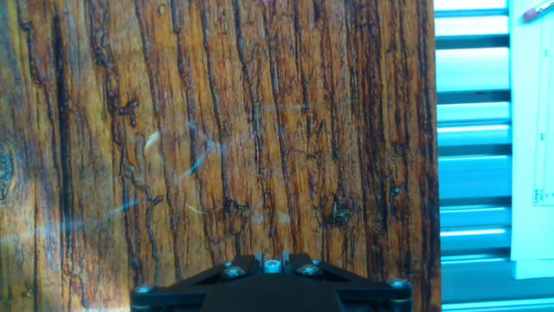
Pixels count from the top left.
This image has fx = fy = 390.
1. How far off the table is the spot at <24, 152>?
0.0 centimeters
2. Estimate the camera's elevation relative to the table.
28.5 centimeters
